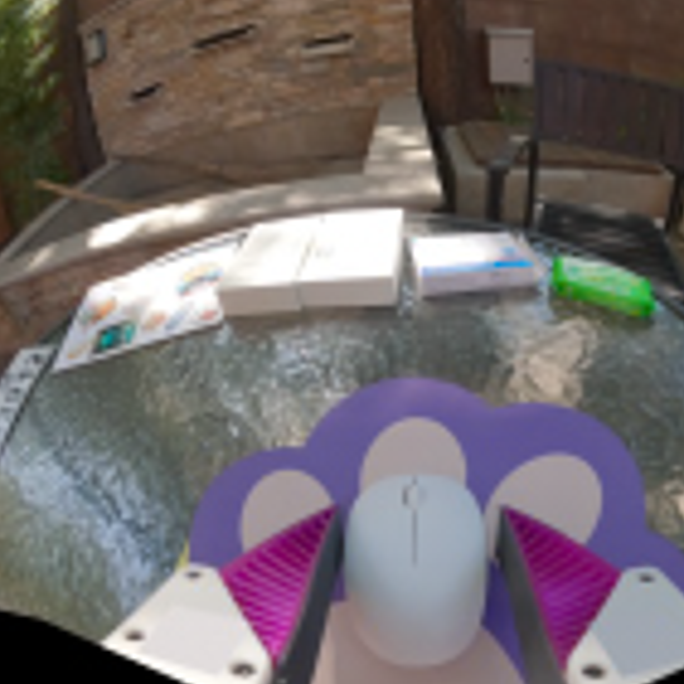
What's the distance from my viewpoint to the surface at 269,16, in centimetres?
220.0

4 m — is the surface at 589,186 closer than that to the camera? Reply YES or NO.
YES.

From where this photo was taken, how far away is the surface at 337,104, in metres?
2.627

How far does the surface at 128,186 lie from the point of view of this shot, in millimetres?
3048

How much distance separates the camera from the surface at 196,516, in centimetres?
22.6

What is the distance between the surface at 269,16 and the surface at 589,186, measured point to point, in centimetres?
232.7

